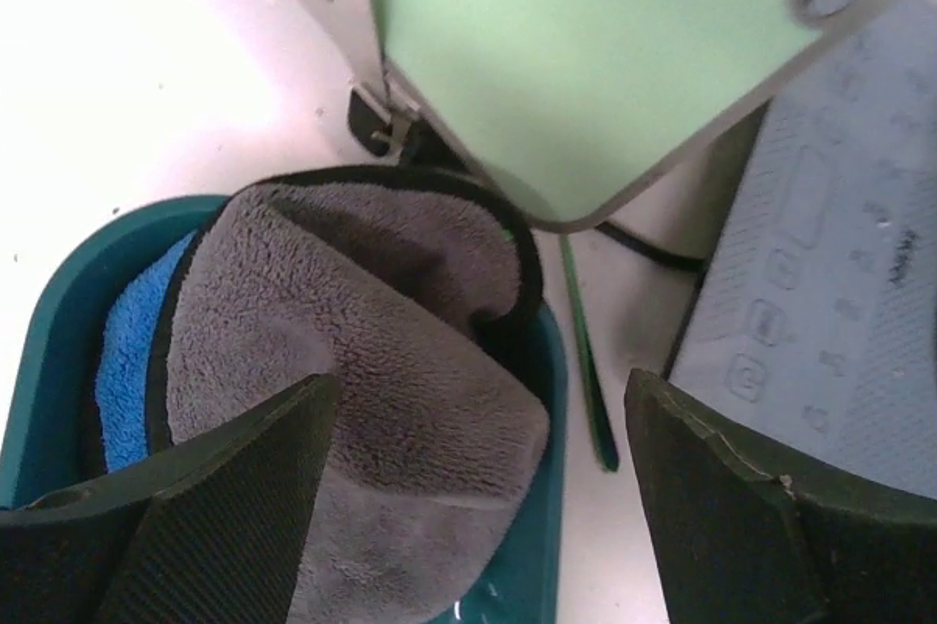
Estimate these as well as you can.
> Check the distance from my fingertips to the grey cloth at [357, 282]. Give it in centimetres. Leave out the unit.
4.7
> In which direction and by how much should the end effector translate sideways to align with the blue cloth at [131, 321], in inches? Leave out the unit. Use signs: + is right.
-4.0
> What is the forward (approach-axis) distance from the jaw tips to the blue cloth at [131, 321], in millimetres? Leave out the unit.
37
